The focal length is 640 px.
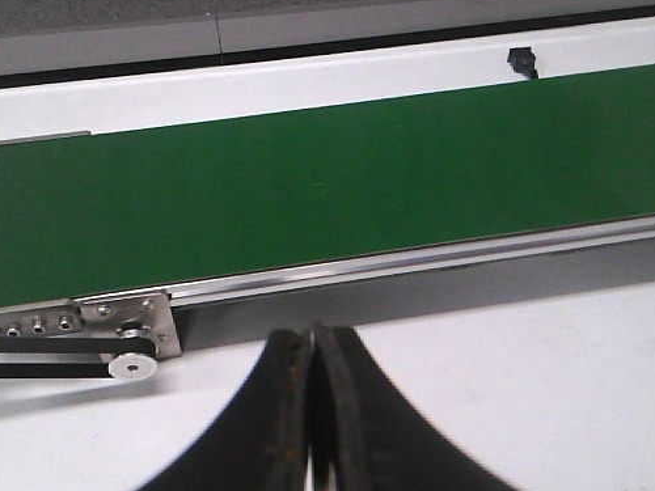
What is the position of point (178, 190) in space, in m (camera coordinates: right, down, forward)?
(-0.099, -0.037, 0.424)

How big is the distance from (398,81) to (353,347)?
0.54 m

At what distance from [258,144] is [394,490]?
1.311 ft

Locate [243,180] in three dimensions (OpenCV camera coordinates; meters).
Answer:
(-0.057, -0.044, 0.429)

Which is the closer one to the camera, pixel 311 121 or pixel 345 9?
pixel 311 121

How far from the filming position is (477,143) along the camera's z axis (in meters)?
0.45

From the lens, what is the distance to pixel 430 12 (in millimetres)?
637

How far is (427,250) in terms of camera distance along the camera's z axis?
0.39 meters

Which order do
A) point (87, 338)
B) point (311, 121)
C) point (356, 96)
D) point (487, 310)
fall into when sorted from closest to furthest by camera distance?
point (87, 338) < point (487, 310) < point (311, 121) < point (356, 96)

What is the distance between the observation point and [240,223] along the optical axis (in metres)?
0.40

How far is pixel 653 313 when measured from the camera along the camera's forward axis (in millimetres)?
437

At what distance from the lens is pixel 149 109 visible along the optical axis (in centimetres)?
59.4

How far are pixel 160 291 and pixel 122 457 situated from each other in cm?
9.9

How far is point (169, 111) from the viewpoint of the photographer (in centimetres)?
59.3

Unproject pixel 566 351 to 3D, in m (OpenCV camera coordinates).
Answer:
(0.152, 0.067, 0.419)

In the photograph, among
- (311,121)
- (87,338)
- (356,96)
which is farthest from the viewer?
(356,96)

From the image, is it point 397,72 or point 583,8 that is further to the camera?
point 583,8

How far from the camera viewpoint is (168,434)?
1.265 feet

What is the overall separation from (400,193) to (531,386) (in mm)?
144

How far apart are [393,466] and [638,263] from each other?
0.45 m

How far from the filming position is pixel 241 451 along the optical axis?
7.8 centimetres

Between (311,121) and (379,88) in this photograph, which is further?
(379,88)

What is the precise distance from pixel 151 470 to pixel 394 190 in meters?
0.22
